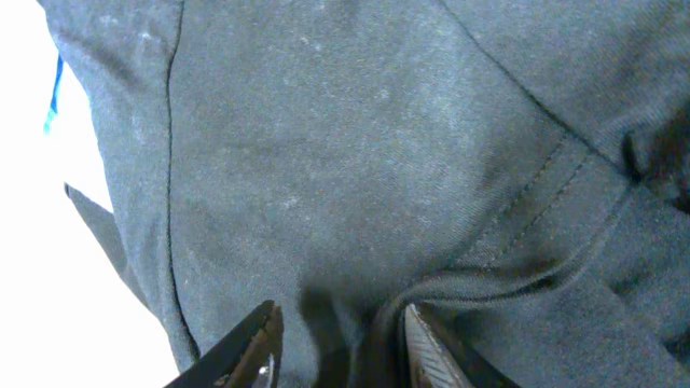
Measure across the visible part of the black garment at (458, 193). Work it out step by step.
True size ~ 18.8 cm
Edges: (111, 193), (649, 193)
Size in the image = 649 - 111 = 538 px
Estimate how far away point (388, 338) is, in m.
0.104
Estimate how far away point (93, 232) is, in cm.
19.0
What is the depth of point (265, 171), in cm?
11.9
